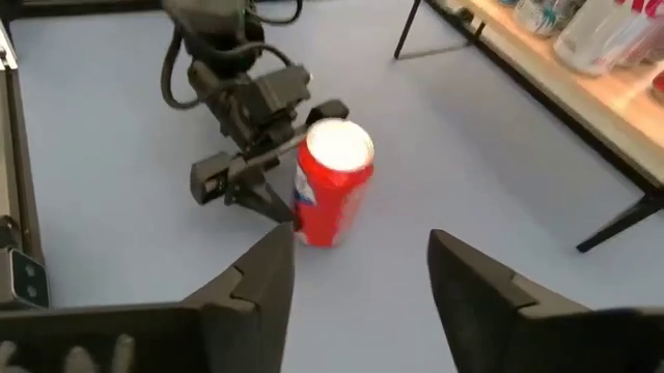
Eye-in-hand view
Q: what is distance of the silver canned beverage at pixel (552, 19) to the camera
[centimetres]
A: approximately 38.9 centimeters
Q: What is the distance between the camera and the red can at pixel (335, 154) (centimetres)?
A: approximately 25.1 centimeters
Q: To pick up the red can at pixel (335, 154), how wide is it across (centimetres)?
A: approximately 5.5 centimeters
